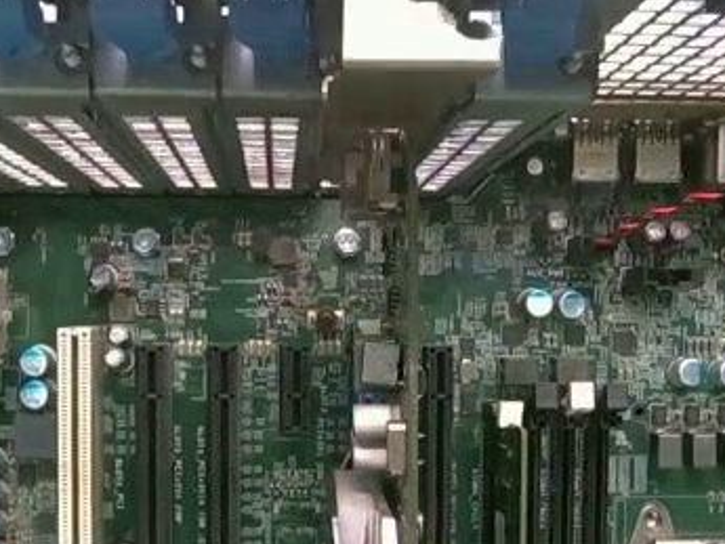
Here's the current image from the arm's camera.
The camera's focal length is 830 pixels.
**What's the range from the camera to the motherboard seen at column 259, row 452? Tell me briefly.**
About 237 millimeters.

**How far from the motherboard seen at column 259, row 452 is the surface at column 110, row 442? Tell me briefly.**
I get 43 millimeters.

**the depth at the surface at column 196, row 343? Tell me briefly.**
It's roughly 238 millimeters from the lens.

